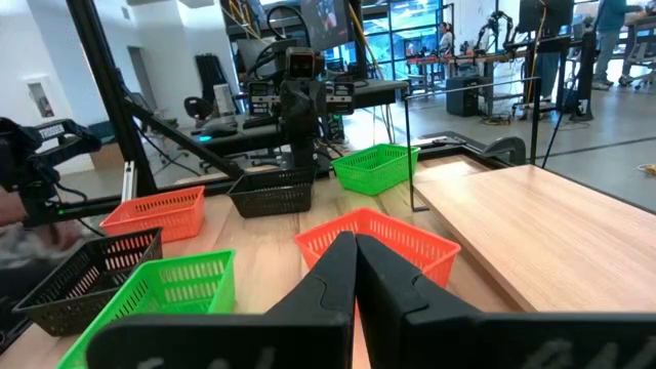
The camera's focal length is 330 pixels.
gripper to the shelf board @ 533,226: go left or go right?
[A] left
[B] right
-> [B]
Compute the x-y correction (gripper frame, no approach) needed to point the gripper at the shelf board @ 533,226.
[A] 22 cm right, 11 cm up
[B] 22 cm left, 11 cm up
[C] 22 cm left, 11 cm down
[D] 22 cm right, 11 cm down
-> [D]
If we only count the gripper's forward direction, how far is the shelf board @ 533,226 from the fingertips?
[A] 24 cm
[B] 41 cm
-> [A]
